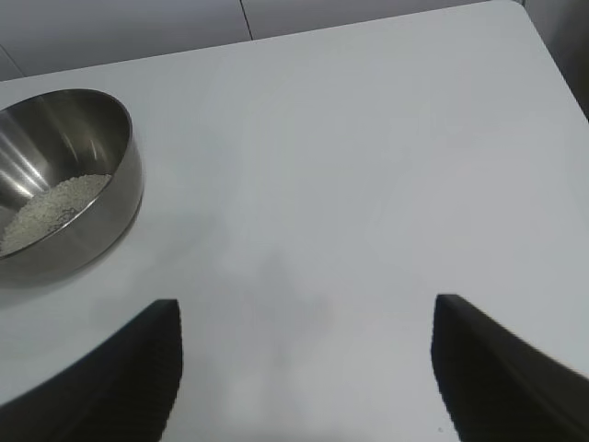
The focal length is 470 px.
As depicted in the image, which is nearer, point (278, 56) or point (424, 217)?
point (424, 217)

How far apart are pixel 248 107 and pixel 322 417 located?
341 mm

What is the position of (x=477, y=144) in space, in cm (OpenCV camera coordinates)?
(16.6, -6.1, 43.8)

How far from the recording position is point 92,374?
0.275 ft

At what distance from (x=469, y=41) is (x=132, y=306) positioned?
452mm

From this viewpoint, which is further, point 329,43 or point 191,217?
point 329,43

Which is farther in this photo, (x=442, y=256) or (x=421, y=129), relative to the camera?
(x=421, y=129)

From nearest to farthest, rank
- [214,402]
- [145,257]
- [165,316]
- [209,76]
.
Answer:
1. [165,316]
2. [214,402]
3. [145,257]
4. [209,76]

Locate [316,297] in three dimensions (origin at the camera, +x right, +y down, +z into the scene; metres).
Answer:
(0.014, 0.067, 0.362)

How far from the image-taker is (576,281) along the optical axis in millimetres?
339

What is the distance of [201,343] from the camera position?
13.81 inches

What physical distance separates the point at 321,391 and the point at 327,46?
416 mm

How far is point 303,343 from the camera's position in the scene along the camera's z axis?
1.117 feet

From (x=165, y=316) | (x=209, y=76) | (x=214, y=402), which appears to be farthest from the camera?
(x=209, y=76)

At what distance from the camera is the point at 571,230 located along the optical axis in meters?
0.365

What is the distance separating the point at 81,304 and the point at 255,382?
0.166 m

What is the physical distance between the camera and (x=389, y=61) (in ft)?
1.772

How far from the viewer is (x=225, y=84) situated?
1.849 feet

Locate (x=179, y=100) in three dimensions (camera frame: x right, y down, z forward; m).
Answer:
(-0.139, -0.129, 0.555)

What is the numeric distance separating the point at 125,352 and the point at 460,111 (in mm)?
442

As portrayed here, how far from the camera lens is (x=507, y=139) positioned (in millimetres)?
435

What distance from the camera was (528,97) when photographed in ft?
1.531

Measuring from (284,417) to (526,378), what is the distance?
25.7cm
